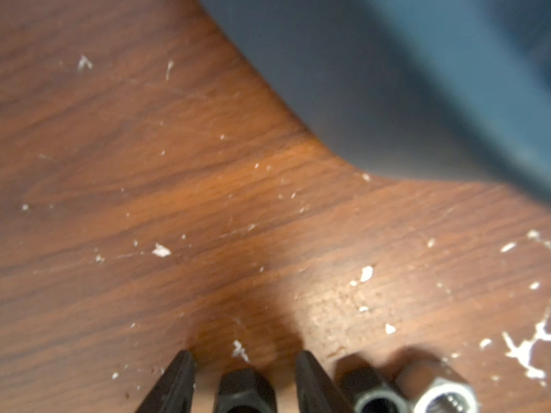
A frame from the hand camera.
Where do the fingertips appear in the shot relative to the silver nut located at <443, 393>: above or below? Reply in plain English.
In the shot, the fingertips are above the silver nut located at <443, 393>.
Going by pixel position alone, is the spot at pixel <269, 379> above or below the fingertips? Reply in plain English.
The spot at pixel <269, 379> appears below the fingertips in the picture.
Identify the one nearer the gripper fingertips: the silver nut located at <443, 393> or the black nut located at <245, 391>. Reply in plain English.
It's the black nut.
